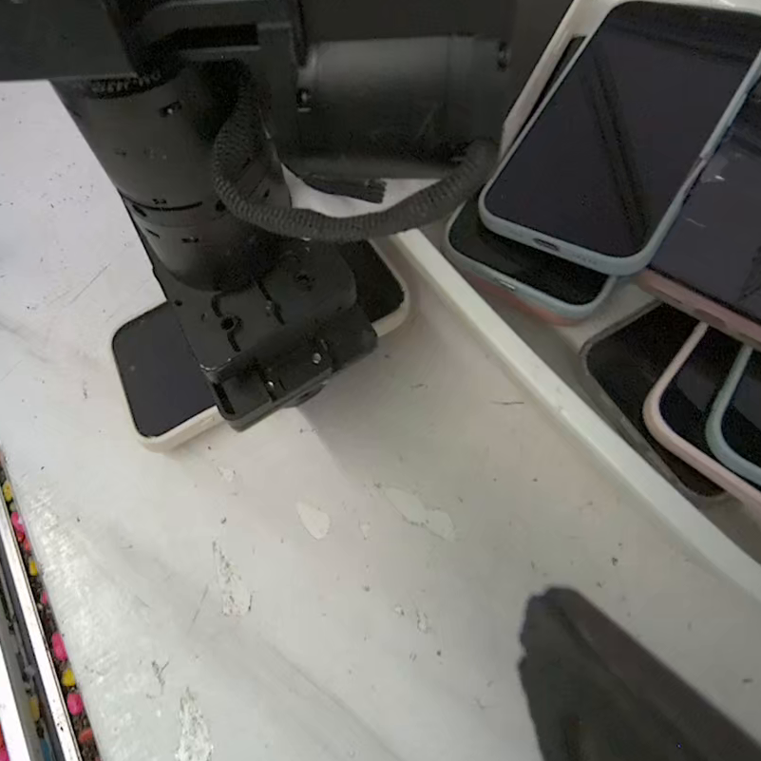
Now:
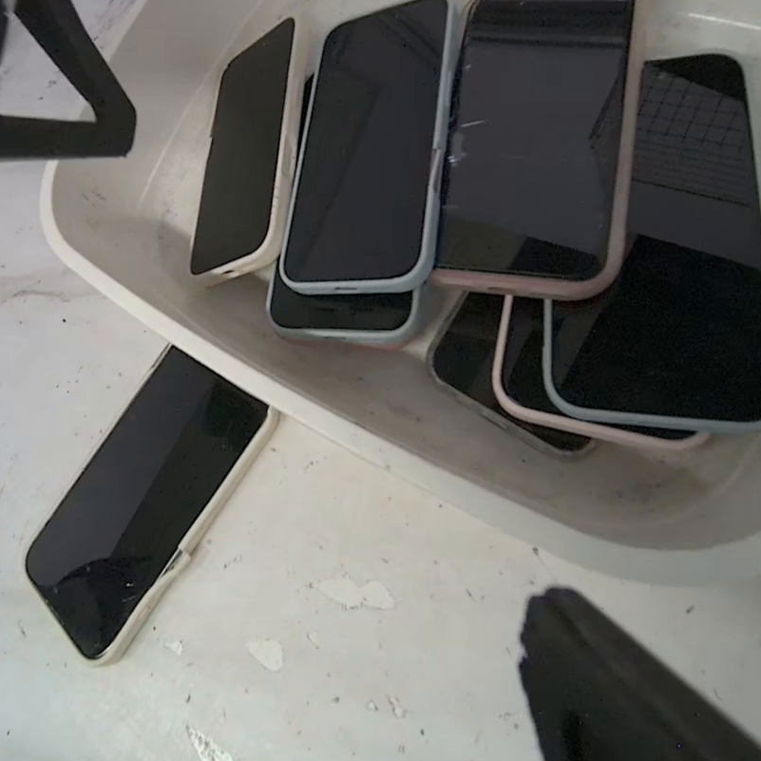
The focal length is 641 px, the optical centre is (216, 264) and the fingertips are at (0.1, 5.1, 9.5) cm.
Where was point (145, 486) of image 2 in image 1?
[252, 326]
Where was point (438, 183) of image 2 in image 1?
[686, 193]
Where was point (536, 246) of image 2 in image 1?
out of view
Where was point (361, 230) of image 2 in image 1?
[581, 201]
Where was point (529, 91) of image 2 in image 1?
out of view
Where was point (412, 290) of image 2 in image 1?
[611, 276]
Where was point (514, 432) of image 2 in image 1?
[645, 451]
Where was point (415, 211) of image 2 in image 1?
[652, 207]
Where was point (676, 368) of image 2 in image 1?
out of view
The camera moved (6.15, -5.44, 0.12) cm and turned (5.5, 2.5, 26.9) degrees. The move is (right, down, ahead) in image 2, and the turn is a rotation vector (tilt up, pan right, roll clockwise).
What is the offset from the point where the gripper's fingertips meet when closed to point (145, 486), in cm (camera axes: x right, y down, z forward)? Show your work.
Match in image 1: (252, 326)
Lens distortion: small
Corrected for the turn = (252, 326) rotated by (-5.5, -2.5, -26.9) degrees = (264, 369)
Shift in x = 264 - 145 = 119 px
Pixels from centre = 264 - 216 = 48 px
Depth = (focal length × move right - pixels from centre × move ahead) / shift = (641 × 6.15 - 48 × 0.12) / 119 = (3942.15 - 5.76) / 119 = 3936.39 / 119 = 33.1 cm
Right of the camera ≈ -3.6 cm
Down from the camera ≈ 10.7 cm
Offset = (right, down, depth) - fingertips = (-3.6, 10.7, 33.1) - (0.1, 5.1, 9.5) = (-3.7, 5.6, 23.6) cm
Between the fingers? no
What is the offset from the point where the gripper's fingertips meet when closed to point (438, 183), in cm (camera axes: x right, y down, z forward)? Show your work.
Match in image 1: (686, 193)
Lens distortion: small
Corrected for the turn = (686, 193) rotated by (-5.5, -2.5, -26.9) degrees = (572, 65)
Shift in x = 572 - 438 = 134 px
Pixels from centre = 572 - 216 = 356 px
Depth = (focal length × move right - pixels from centre × move ahead) / shift = (641 × 6.15 - 356 × 0.12) / 134 = (3942.15 - 42.72) / 134 = 3899.43 / 134 = 29.1 cm
Right of the camera ≈ 10.1 cm
Down from the camera ≈ -3.4 cm
Offset = (right, down, depth) - fingertips = (10.1, -3.4, 29.1) - (0.1, 5.1, 9.5) = (10.0, -8.5, 19.6) cm
Between the fingers? no
